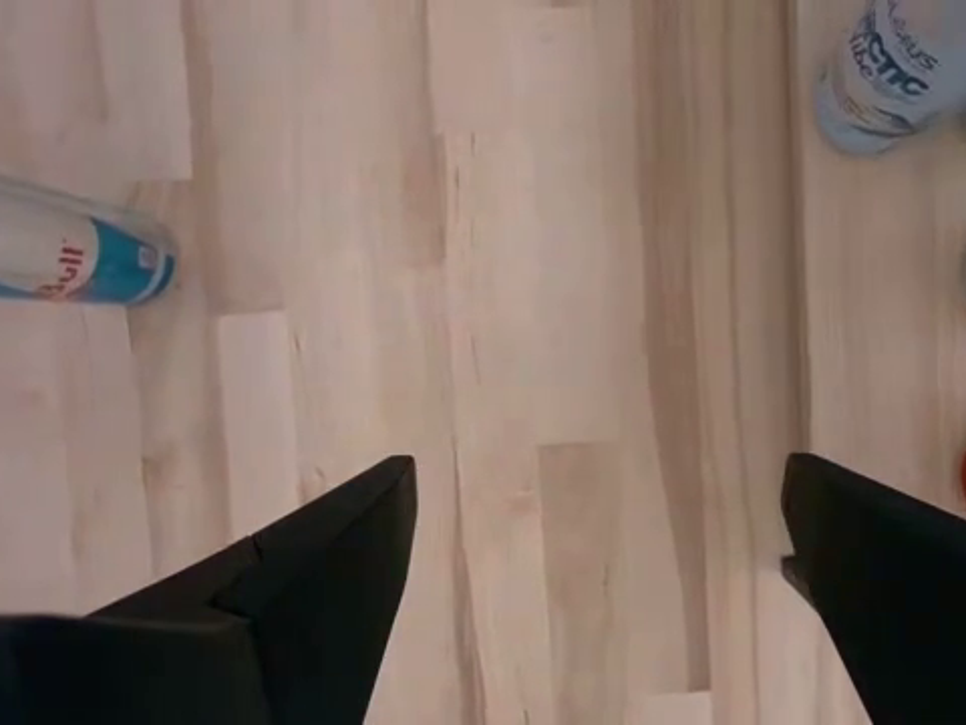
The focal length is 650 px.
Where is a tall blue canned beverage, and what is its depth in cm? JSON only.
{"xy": [9, 240], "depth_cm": 25.0}
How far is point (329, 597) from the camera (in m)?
0.072
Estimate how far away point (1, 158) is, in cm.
36.5
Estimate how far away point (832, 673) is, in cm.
38.2
